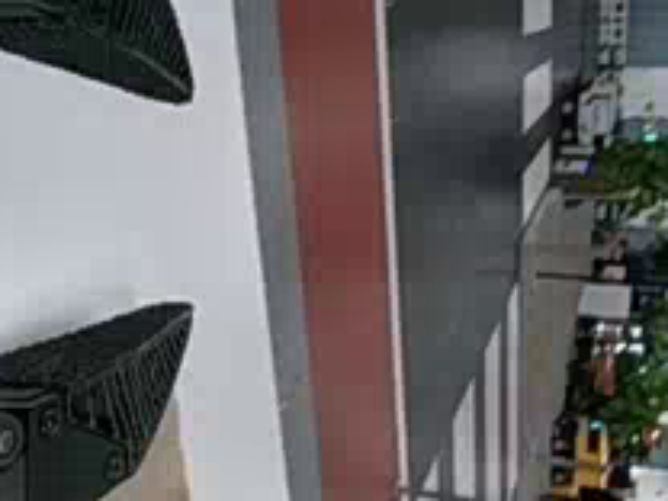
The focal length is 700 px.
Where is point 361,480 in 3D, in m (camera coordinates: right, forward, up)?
(0.138, 3.300, -1.056)

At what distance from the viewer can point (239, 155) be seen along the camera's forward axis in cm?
52.7

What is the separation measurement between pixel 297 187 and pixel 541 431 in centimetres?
713.9

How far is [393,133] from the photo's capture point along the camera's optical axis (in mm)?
3284

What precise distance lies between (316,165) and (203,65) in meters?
2.120

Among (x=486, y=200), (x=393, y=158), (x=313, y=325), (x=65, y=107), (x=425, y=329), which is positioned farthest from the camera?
(x=486, y=200)

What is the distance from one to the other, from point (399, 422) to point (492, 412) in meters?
2.367

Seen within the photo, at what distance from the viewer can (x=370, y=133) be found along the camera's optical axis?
304.0 centimetres

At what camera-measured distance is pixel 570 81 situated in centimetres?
971.5

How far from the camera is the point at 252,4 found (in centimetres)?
209.6

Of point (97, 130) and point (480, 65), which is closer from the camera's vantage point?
point (97, 130)

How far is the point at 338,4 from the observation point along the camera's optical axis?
8.585 feet

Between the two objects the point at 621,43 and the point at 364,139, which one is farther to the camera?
the point at 621,43

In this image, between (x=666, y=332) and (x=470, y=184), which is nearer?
(x=470, y=184)

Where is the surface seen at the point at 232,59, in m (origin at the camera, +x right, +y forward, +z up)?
(-0.071, 0.502, 0.137)

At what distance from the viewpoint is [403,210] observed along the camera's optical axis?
349.5cm

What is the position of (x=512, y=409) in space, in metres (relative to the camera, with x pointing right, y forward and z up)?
(1.725, 6.646, -1.533)

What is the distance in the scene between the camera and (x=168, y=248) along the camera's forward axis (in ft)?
1.540

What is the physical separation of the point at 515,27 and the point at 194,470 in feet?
19.574

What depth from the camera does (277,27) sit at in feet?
7.341

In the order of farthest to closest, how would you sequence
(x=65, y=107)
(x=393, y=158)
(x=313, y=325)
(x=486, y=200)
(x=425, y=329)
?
(x=486, y=200) > (x=425, y=329) > (x=393, y=158) > (x=313, y=325) > (x=65, y=107)

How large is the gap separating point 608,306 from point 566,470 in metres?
3.855

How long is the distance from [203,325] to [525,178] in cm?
649.2
